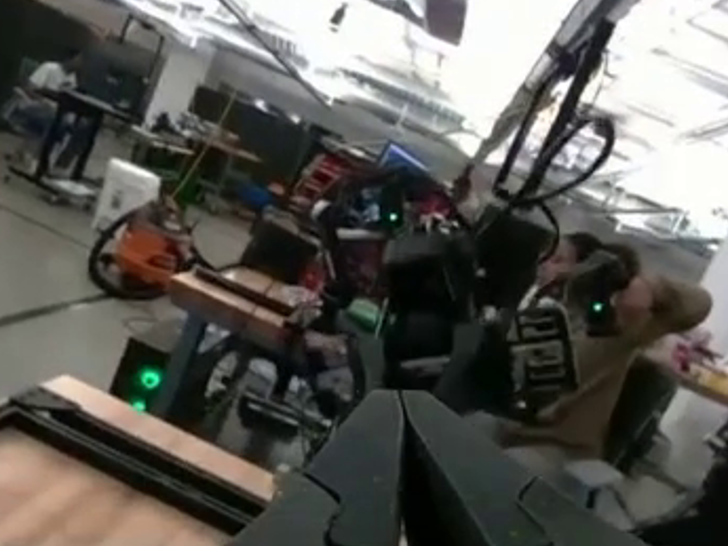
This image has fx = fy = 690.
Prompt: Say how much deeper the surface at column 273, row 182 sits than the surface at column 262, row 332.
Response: 3.93 m

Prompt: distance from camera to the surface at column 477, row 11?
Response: 5.54 m

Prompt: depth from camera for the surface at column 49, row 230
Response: 5.21 m

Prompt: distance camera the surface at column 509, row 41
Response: 5.59 m

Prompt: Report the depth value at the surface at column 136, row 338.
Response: 2.36 m

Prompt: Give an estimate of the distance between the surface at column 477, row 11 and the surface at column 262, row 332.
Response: 4.47 m

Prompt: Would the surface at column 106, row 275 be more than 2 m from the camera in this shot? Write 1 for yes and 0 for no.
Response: 1

